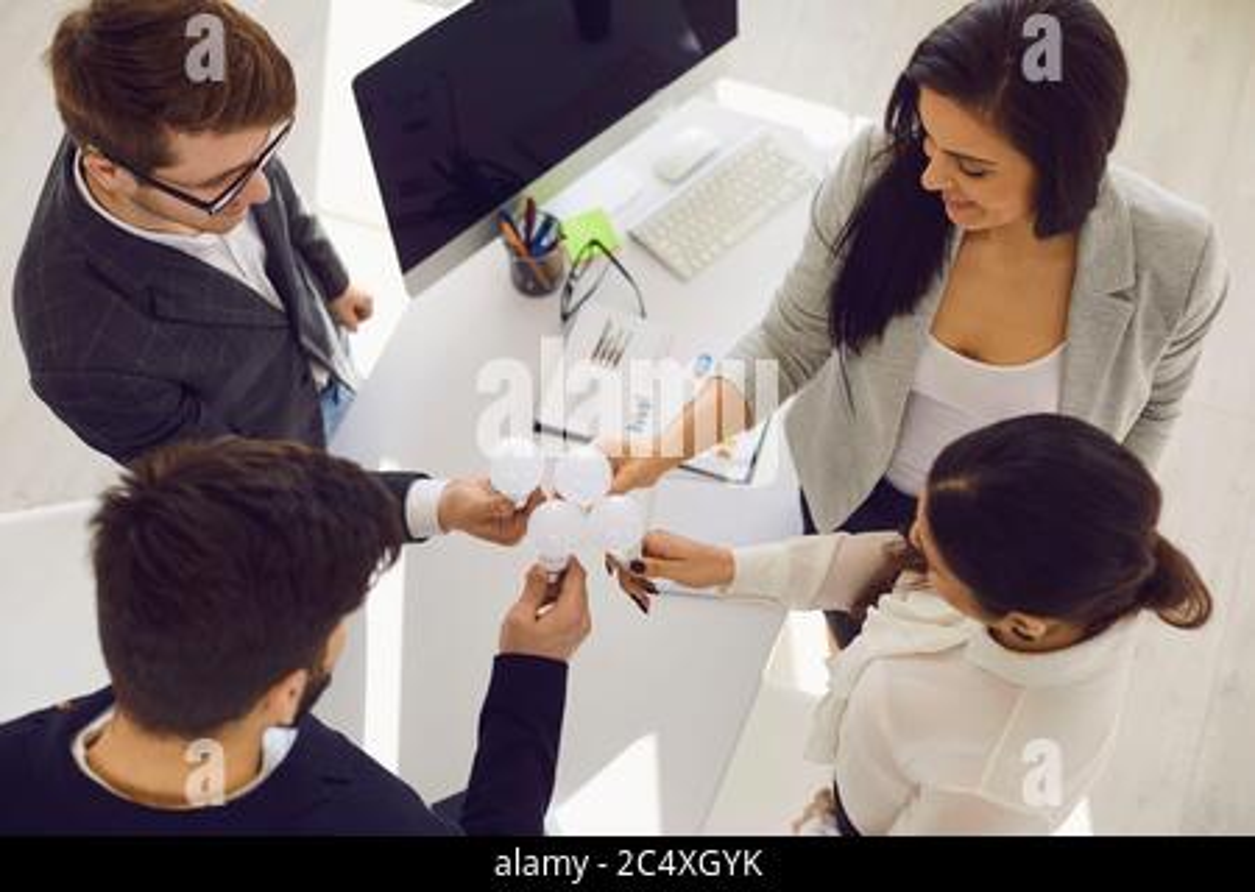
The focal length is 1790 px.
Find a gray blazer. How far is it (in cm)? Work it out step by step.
Location: (1103, 355)
Endpoints: (746, 388), (1225, 282)
Apparent size = sqrt((1225 - 746)^2 + (388 - 282)^2) = 491 px
True size ≈ 55.1 cm
Depth = focal length * true size / apparent size = 1790 * 55.1 / 491 = 200.9 cm
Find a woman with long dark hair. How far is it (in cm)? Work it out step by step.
Location: (977, 628)
Endpoints: (810, 745), (1155, 517)
Apparent size = sqrt((1155 - 810)^2 + (745 - 517)^2) = 414 px
True size ≈ 41.2 cm
Depth = focal length * true size / apparent size = 1790 * 41.2 / 414 = 178.1 cm
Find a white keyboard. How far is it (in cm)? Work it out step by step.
Location: (723, 204)
Endpoints: (651, 252), (796, 160)
Apparent size = sqrt((796 - 651)^2 + (252 - 160)^2) = 172 px
True size ≈ 22.6 cm
Depth = focal length * true size / apparent size = 1790 * 22.6 / 172 = 235.2 cm
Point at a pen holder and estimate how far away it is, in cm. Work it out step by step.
Location: (536, 263)
Endpoints: (531, 296), (548, 216)
Apparent size = sqrt((548 - 531)^2 + (296 - 216)^2) = 82 px
True size ≈ 10.5 cm
Depth = focal length * true size / apparent size = 1790 * 10.5 / 82 = 229.2 cm
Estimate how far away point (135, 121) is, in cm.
188.0
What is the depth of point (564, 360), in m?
2.257
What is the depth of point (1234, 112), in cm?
312.2
